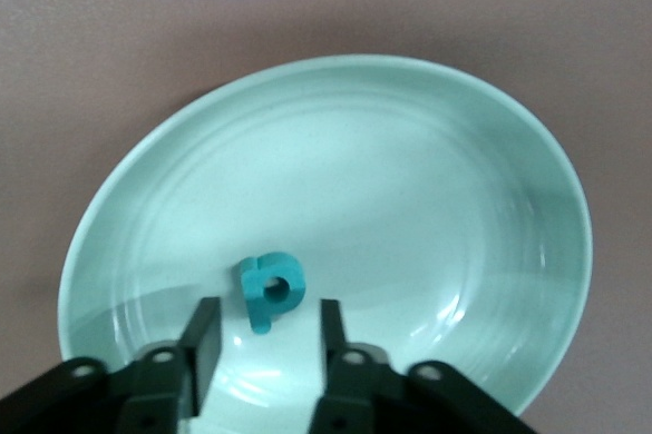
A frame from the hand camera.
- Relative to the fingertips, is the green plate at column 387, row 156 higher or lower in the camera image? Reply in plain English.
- In the camera image, the green plate at column 387, row 156 appears higher than the fingertips.
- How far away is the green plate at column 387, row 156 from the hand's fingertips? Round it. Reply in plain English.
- The distance separating the green plate from the fingertips is 3 inches.
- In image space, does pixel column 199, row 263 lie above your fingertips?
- Yes.
